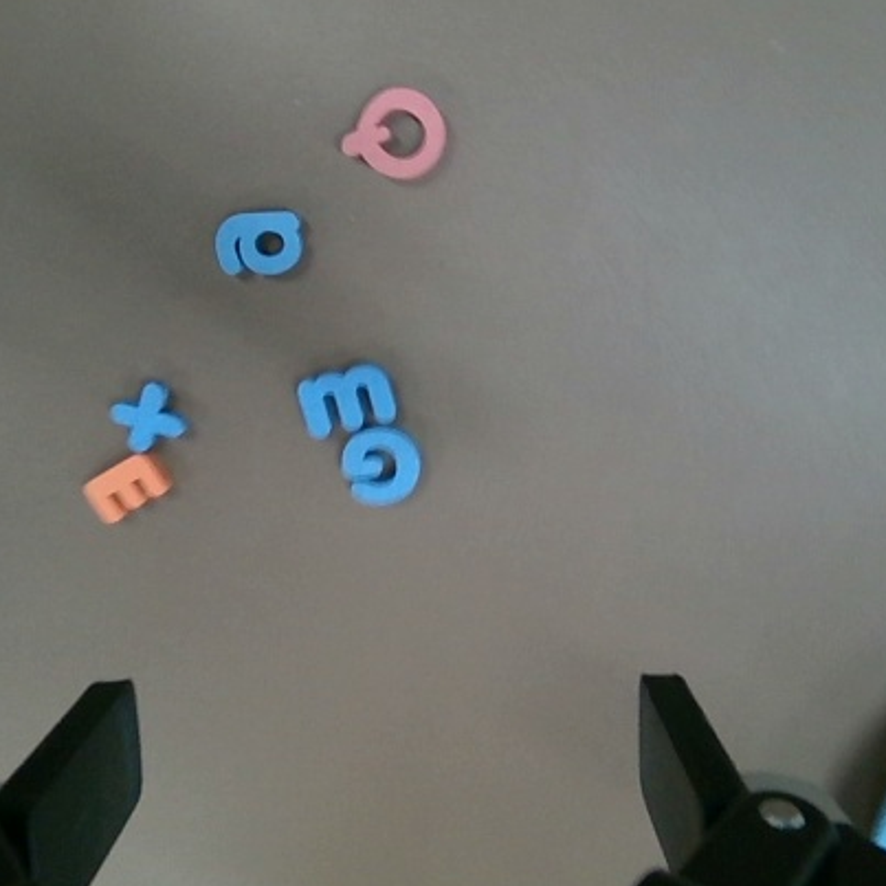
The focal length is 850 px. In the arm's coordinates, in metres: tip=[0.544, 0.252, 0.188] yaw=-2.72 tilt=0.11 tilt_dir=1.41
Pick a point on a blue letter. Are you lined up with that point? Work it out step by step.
Blue letter: pixel (379, 456)
Where the gripper would land: (440, 435)
Offset right in the image ≈ -0.025 m
Offset up in the image ≈ -0.009 m
Image right, in the arm's axes = (cos(yaw), sin(yaw)) = (cos(-2.72), sin(-2.72)) = (-0.912, -0.409)
Image up, in the arm's axes = (-sin(yaw), cos(yaw)) = (0.409, -0.912)
Move = offset right × image right + offset up × image up = -0.025 × (-0.912, -0.409) + (-0.009) × (0.409, -0.912) = (0.019, 0.018) m
Target = tip + move = (0.544, 0.252) + (0.019, 0.018) = (0.563, 0.270) m
Length of the move = √(0.019² + 0.018²) = 0.026 m
Lined up (within 0.02 m)? 0.026 ≥ 0.02, so no
